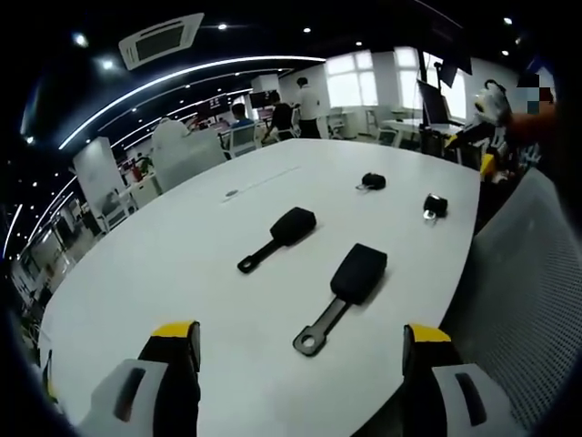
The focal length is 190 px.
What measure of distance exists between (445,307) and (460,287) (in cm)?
4.7

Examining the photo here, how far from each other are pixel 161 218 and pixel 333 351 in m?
0.659

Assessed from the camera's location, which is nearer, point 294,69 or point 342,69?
point 342,69

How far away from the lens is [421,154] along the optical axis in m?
0.622

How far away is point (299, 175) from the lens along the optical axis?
1.904 feet

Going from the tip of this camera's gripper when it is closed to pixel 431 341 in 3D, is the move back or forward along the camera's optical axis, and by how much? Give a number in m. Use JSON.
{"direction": "back", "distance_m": 0.047}

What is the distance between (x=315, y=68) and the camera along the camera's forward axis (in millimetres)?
4023

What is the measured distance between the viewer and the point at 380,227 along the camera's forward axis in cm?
32.4

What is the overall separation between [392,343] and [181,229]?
52.2 centimetres

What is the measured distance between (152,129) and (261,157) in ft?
20.123

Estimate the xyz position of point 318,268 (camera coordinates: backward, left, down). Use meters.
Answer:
(-0.277, -0.028, 0.054)

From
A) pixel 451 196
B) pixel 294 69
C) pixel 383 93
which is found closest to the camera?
pixel 451 196

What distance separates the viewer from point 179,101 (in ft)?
13.342

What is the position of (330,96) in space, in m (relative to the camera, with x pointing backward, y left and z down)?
(-4.242, -0.832, -3.646)

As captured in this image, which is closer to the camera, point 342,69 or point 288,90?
point 342,69

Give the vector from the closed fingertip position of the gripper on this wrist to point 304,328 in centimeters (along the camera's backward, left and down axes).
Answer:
(-9.1, -0.2, 5.6)

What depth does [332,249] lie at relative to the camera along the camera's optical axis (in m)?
0.302

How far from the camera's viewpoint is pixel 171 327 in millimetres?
79

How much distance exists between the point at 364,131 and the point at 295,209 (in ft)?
15.035

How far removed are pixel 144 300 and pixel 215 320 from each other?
0.621 feet

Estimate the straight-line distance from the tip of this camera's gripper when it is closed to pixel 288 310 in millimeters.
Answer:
123

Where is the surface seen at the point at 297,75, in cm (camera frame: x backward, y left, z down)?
(-451.1, 6.2, -479.7)

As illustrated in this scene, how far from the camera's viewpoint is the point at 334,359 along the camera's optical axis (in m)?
0.170

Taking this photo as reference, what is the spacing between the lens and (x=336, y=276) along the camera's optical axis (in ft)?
0.761

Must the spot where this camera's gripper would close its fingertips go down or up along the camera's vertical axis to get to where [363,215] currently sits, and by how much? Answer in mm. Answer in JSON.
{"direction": "up", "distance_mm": 89}

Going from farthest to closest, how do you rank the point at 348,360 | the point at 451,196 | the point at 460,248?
the point at 451,196 → the point at 460,248 → the point at 348,360

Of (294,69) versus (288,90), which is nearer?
(294,69)
